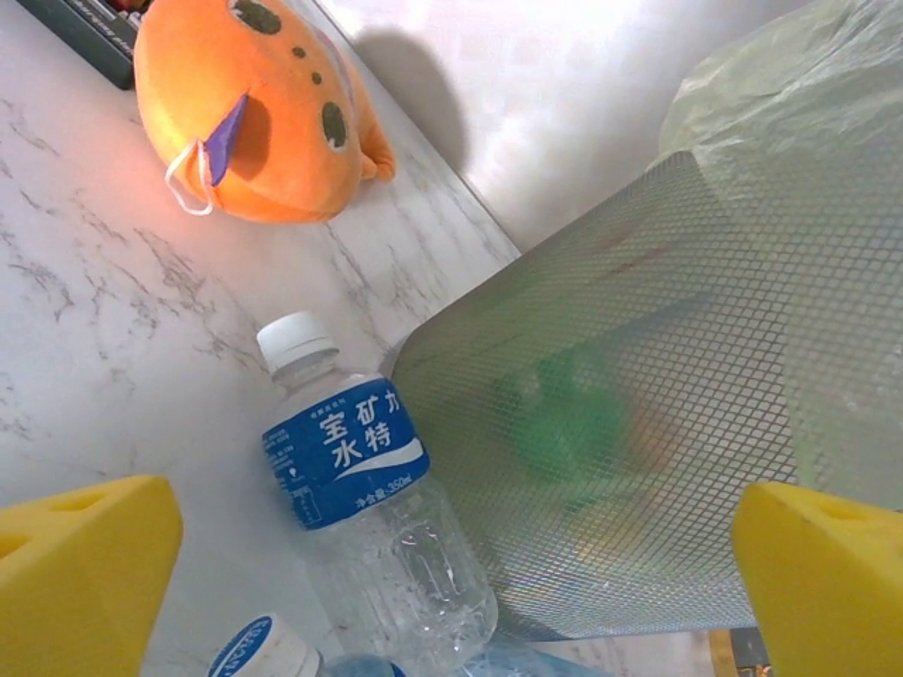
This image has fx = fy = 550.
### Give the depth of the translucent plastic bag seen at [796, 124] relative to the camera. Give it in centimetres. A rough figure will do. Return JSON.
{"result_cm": 19}

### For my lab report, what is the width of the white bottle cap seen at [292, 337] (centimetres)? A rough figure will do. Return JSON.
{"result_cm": 2}

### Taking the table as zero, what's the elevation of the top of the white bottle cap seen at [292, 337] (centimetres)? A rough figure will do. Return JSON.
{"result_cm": 5}

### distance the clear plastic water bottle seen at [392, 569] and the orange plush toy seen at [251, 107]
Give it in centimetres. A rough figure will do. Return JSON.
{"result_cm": 20}

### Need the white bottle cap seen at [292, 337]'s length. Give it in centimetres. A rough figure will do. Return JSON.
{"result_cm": 3}

